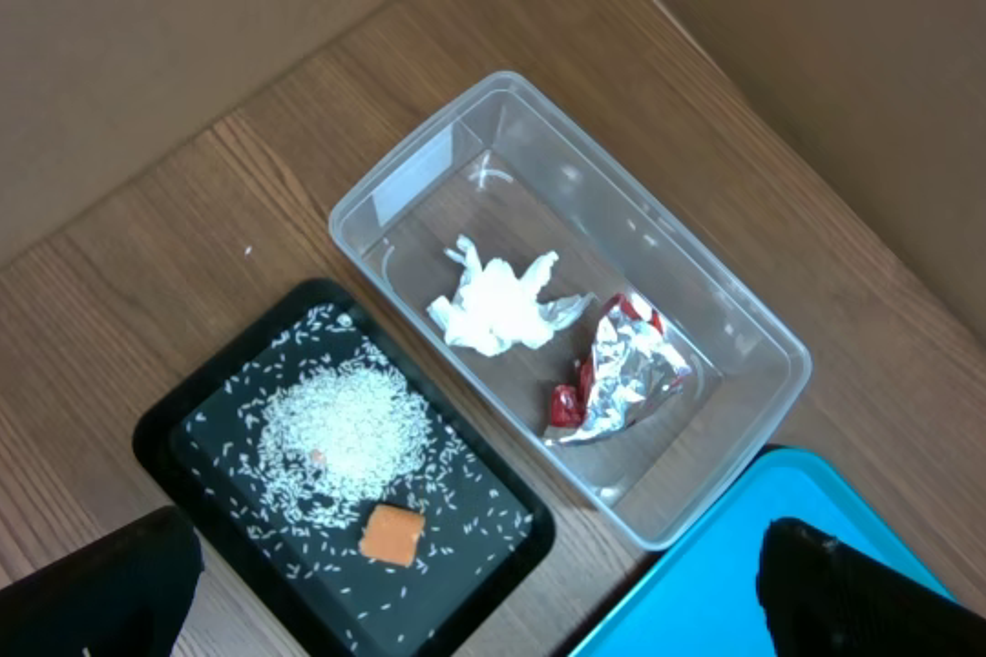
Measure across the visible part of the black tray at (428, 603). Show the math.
Real size ≈ 19.8 cm
Opposite edges: (245, 581), (445, 400)
Apparent size = √((445 - 245)² + (581 - 400)²) = 270 px
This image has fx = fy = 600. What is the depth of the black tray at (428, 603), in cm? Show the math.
Distance from the camera = focal length × real size / apparent size = 600 × 19.8 / 270 = 44.0 cm
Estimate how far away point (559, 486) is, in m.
0.477
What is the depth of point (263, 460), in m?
0.453
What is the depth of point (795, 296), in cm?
53.3
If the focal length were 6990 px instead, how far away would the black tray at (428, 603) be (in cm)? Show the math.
Distance from the camera = focal length × real size / apparent size = 6990 × 19.8 / 270 = 512.6 cm
